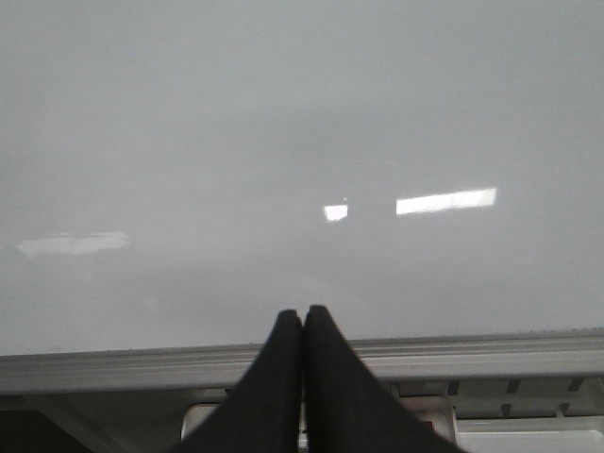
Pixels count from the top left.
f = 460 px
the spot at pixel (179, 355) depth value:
23.8 cm.
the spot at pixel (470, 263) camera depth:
21.2 cm.
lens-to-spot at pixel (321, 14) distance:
21.4 cm.
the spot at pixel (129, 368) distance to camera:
24.2 cm.
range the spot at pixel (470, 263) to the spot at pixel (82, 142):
19.8 cm.
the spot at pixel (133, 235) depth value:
23.5 cm.
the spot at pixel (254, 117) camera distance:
22.1 cm.
